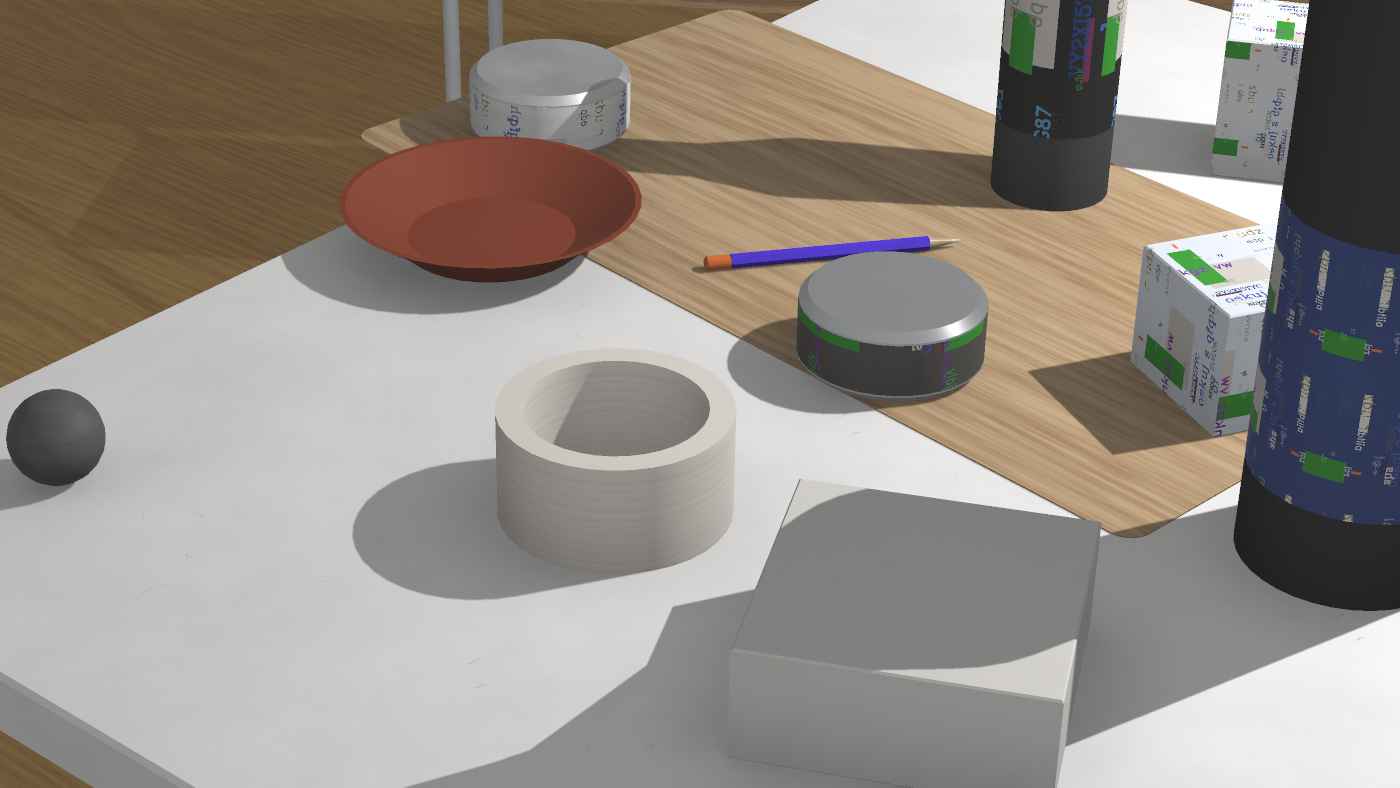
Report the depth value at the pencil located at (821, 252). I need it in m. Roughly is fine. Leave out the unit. 1.3
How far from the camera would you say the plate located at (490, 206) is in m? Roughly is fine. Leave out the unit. 1.3
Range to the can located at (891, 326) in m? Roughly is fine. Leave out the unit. 1.1
